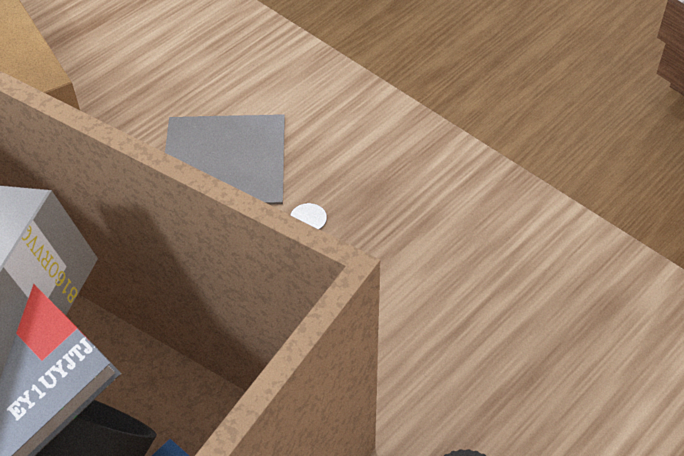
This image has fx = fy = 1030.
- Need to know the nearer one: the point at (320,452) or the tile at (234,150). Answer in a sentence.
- For the point at (320,452) versus the tile at (234,150), closer to the camera is the point at (320,452).
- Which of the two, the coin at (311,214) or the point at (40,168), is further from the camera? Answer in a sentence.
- As for the coin at (311,214) and the point at (40,168), the farther away is the coin at (311,214).
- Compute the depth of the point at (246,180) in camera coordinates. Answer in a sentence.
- The point at (246,180) has a depth from the camera of 26.9 inches.
